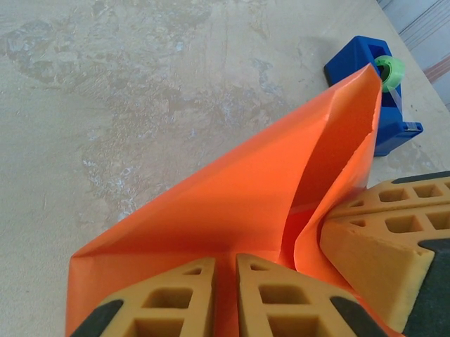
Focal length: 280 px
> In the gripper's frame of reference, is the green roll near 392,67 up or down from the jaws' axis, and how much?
up by 3.5 centimetres
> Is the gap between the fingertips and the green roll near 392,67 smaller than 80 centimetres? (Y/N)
Y
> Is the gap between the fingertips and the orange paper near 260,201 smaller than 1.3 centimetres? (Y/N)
N
